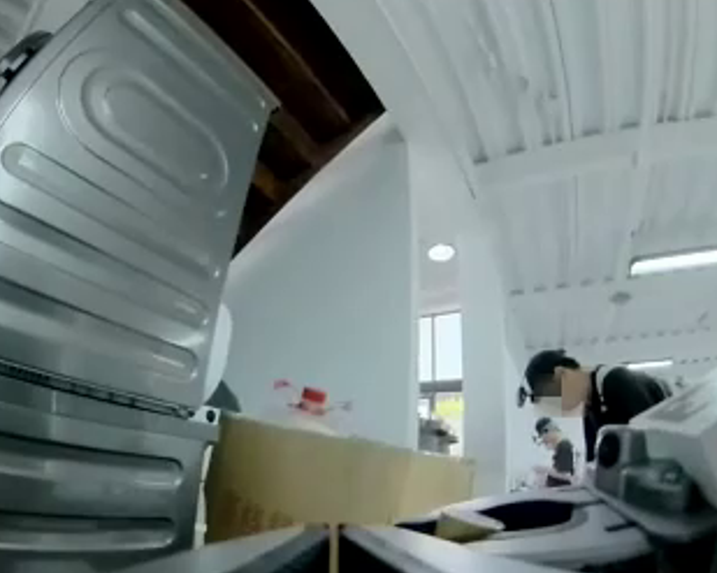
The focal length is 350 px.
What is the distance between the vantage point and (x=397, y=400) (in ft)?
3.959

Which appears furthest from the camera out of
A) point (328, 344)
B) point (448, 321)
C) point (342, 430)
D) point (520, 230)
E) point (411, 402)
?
point (448, 321)

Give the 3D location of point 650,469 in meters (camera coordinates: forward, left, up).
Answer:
(0.113, -0.128, -0.072)

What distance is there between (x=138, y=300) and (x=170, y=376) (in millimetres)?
130

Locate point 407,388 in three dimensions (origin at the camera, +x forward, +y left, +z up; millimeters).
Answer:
(1210, -178, -363)

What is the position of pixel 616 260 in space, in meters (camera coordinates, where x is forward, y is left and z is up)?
(3.004, -2.454, 0.328)

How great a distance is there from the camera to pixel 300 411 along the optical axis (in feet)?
2.629

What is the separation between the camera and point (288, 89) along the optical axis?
63.25 inches

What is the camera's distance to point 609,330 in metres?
4.098

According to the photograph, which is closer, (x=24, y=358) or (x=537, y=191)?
(x=24, y=358)

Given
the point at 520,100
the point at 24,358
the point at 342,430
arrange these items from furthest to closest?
the point at 520,100 → the point at 342,430 → the point at 24,358

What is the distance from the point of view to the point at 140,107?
1.752ft

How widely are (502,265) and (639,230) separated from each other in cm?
125.3

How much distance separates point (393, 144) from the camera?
1.850 m

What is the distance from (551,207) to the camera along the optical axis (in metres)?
2.530

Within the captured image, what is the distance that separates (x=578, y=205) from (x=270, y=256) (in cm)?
226.6

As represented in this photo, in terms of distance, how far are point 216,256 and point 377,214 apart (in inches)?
44.27

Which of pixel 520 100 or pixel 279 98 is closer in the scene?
pixel 279 98

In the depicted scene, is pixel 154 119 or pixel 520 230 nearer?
pixel 154 119

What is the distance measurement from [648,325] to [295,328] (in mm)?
4703

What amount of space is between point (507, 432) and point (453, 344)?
1946 mm

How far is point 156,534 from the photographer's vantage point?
1.270 feet

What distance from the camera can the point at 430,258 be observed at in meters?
3.005
